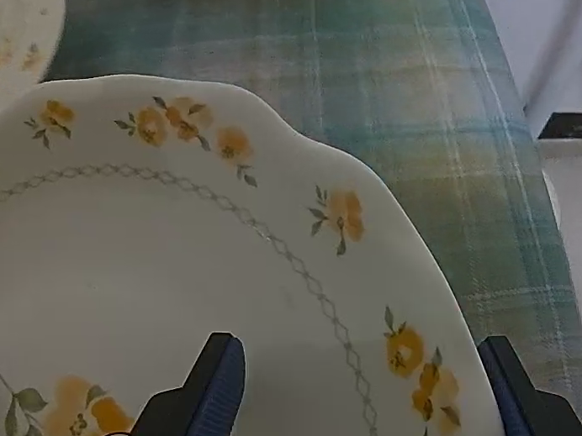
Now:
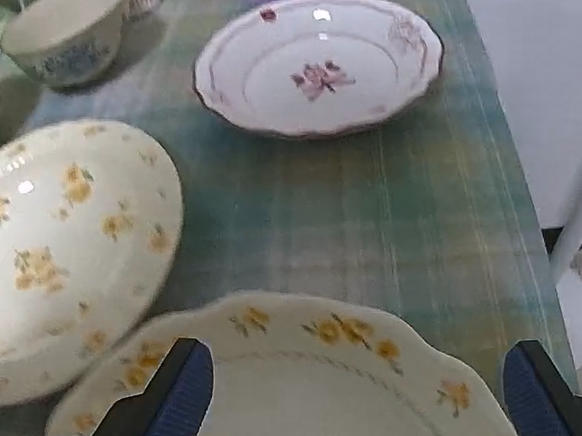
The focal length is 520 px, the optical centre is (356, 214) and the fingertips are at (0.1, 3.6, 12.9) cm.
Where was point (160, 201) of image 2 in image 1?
[40, 20]
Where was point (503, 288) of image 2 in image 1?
[457, 107]
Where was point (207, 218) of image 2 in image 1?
[100, 42]
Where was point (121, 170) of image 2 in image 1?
[9, 1]
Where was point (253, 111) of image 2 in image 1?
out of view
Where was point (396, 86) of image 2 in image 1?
out of view
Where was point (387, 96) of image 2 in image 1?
out of view
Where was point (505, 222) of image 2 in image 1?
[459, 36]
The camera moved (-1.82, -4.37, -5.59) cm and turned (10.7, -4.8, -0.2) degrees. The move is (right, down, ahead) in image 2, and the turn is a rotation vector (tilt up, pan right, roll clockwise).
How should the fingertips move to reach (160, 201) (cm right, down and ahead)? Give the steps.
Match in image 1: (40, 20)
Lens distortion: too large to triangulate
Estimated depth ≈ 27.2 cm
Right of the camera ≈ -10.8 cm
Down from the camera ≈ -0.7 cm
From the fingertips = (right, down, depth) − fingertips = (-10.8, -0.7, 27.2) − (0.1, 3.6, 12.9) = (-10.9, -4.3, 14.3) cm
Between the fingers? no
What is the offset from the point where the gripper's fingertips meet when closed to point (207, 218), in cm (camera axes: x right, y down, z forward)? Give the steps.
Match in image 1: (100, 42)
Lens distortion: too large to triangulate
Estimated depth ≈ 30.4 cm
Right of the camera ≈ -9.0 cm
Down from the camera ≈ 0.2 cm
From the fingertips = (right, down, depth) − fingertips = (-9.0, 0.2, 30.4) − (0.1, 3.6, 12.9) = (-9.1, -3.4, 17.5) cm
Between the fingers? no
